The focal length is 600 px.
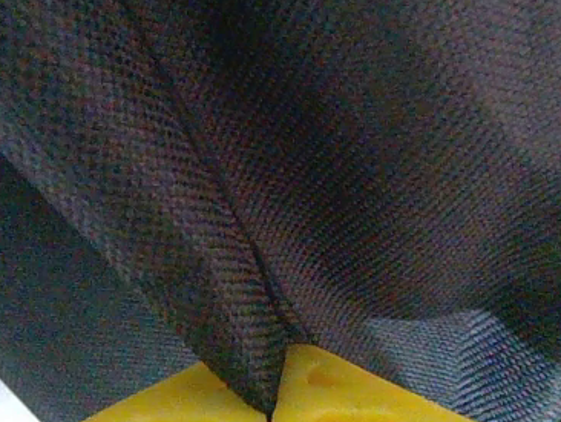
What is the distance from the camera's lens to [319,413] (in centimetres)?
7.3

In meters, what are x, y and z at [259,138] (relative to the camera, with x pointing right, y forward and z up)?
(-0.003, 0.089, 0.011)

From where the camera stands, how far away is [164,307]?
0.071 m

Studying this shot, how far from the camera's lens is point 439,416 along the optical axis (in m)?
0.071

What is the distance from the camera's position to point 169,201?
2.60 inches

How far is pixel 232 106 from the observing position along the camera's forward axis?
0.279 ft

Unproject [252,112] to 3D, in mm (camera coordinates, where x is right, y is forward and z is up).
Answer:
(-4, 86, 14)

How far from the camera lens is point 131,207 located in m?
0.065

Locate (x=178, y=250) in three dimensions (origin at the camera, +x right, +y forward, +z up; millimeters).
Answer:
(-11, 67, -4)

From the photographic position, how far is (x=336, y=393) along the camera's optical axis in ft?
0.253

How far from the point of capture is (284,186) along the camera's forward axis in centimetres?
9.3

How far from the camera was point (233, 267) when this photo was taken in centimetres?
7.2
